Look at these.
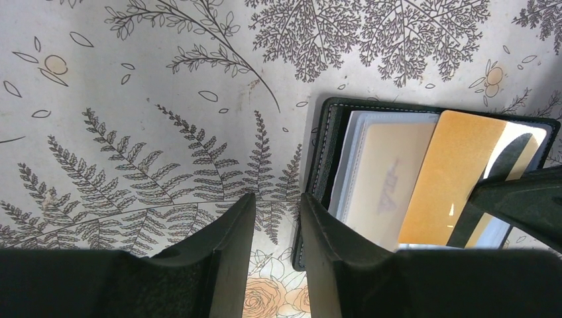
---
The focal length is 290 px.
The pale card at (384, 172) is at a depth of 6 inches.
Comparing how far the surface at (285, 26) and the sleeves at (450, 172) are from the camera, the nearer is the surface at (285, 26).
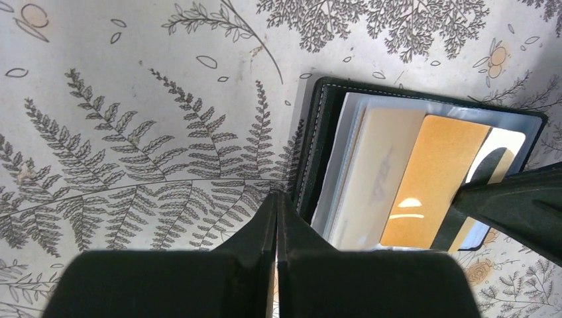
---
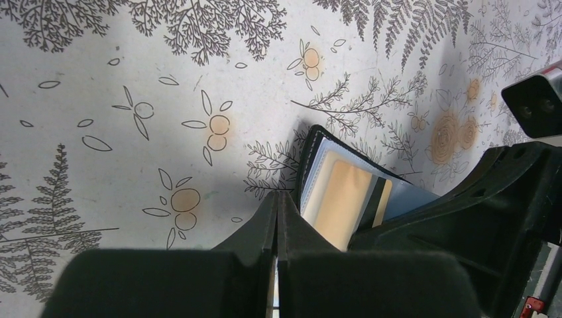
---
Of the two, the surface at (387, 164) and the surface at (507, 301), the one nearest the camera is the surface at (507, 301).
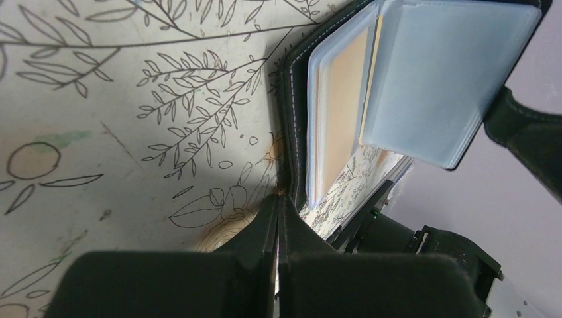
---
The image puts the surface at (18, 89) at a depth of 2 inches.
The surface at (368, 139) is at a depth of 8 inches.
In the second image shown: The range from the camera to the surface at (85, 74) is 4 inches.
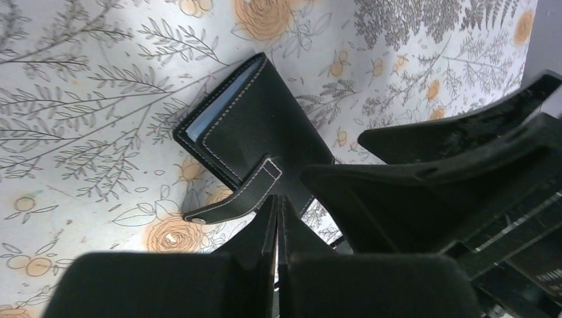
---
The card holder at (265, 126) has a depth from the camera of 7 inches.
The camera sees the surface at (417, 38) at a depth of 10 inches.
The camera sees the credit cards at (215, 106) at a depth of 7 inches.
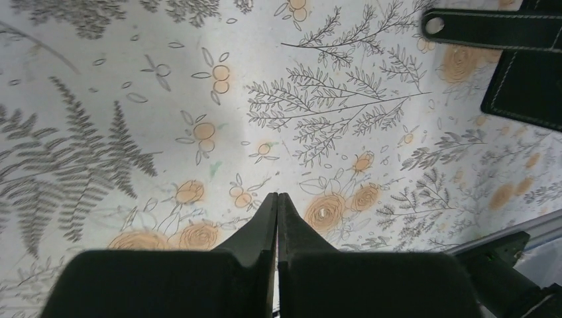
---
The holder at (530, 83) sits 7 inches from the camera.
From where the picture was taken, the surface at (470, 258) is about 15 inches away.
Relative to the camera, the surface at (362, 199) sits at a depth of 10 inches.
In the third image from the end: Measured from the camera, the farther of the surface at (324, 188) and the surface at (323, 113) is the surface at (324, 188).
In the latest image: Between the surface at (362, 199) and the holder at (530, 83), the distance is 6 inches.
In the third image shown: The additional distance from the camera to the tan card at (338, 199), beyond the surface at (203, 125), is 2 inches.
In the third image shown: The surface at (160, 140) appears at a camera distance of 5 inches.
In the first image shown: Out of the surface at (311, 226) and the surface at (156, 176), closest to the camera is the surface at (311, 226).
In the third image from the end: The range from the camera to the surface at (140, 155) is 3 inches.
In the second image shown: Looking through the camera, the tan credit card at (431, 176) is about 6 inches away.
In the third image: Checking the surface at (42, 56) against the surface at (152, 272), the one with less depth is the surface at (152, 272).
